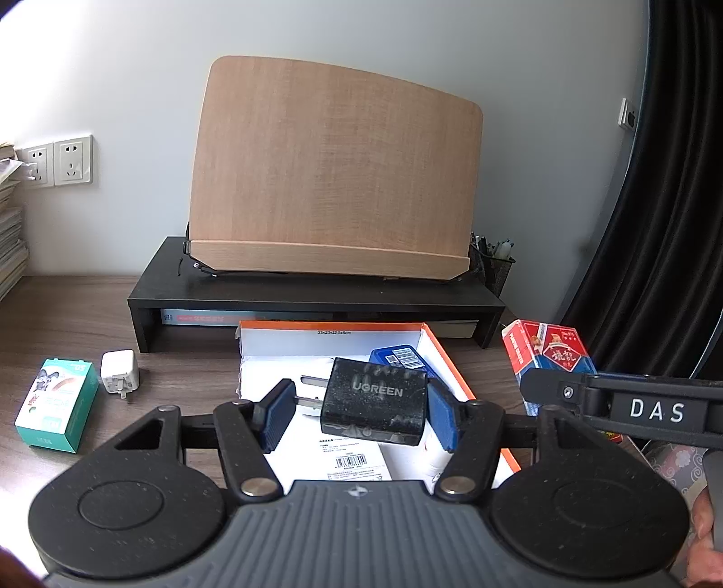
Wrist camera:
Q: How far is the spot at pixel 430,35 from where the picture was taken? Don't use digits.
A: forty-two centimetres
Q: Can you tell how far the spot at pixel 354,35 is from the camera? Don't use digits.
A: forty centimetres
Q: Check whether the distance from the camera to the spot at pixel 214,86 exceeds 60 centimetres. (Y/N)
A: N
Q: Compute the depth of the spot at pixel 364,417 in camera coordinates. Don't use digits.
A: thirteen centimetres
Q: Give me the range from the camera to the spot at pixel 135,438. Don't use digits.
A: seven centimetres
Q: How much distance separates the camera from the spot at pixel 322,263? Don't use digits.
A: forty-two centimetres
